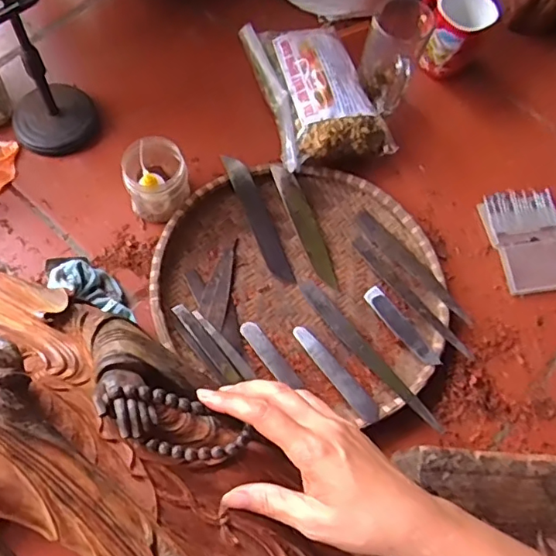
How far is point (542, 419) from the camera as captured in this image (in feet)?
2.062

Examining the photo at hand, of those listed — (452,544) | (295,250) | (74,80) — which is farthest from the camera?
(74,80)

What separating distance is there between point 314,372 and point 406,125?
0.385m

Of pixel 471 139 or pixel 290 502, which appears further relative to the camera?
pixel 471 139

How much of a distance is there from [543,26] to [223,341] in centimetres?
67.5

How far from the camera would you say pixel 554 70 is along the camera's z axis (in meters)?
0.819

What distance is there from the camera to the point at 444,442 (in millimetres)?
602

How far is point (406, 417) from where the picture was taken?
23.18 inches

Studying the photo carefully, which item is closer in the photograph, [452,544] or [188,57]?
[452,544]

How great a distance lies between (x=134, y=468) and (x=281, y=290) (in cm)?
34.8

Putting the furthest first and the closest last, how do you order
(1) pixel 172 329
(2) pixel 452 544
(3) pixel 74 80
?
(3) pixel 74 80, (1) pixel 172 329, (2) pixel 452 544

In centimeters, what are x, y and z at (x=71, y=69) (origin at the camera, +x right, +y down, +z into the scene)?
(-31.7, -31.8, 80.1)

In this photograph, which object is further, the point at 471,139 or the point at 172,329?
the point at 471,139

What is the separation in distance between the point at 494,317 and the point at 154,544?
502 millimetres

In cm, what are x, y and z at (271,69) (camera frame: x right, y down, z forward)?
(-1.2, -27.7, 73.3)

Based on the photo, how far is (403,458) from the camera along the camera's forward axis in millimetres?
539

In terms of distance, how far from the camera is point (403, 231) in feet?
2.302

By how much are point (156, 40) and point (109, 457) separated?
0.678 metres

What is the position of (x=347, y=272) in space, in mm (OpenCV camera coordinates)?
(81, -5, 670)

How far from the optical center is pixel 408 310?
0.654 metres

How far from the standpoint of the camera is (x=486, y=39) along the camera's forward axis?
84.6 centimetres

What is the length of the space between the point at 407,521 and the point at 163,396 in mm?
165

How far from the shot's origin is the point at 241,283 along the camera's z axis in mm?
649
